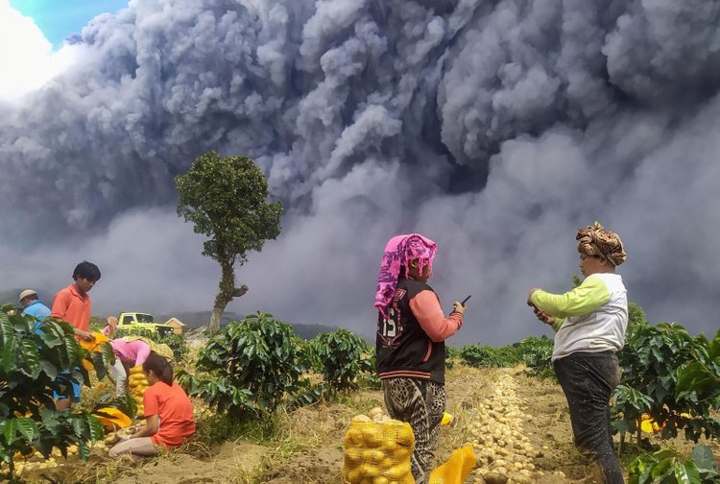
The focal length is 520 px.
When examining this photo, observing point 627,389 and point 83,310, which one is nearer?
point 627,389

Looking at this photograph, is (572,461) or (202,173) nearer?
(572,461)

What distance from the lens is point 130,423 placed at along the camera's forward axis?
17.0ft

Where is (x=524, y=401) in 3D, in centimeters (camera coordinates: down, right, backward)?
(262, 270, -847)

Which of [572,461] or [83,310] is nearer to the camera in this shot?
[572,461]

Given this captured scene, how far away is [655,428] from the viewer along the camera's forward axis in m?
4.08

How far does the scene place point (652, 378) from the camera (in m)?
3.92

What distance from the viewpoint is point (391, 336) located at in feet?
9.32

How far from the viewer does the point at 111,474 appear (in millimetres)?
3637

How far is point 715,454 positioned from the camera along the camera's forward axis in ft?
14.7

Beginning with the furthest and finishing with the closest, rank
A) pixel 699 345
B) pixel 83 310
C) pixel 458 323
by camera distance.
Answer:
pixel 83 310, pixel 699 345, pixel 458 323

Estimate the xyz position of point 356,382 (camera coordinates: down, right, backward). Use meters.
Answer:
(2.09, -0.05, -7.67)

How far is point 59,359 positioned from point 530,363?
1230cm

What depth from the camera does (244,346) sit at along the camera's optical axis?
491 cm

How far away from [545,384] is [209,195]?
14501 mm

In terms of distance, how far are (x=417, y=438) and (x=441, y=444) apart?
223cm

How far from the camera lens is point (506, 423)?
241 inches

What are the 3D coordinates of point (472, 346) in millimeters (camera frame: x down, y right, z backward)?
(3667, 3971, -18156)

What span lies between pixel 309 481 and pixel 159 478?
1.14m

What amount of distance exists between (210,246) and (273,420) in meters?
16.8

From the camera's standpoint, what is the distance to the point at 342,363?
715cm

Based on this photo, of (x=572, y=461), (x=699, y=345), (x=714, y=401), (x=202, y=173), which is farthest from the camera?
(x=202, y=173)

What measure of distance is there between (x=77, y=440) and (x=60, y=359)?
429 millimetres
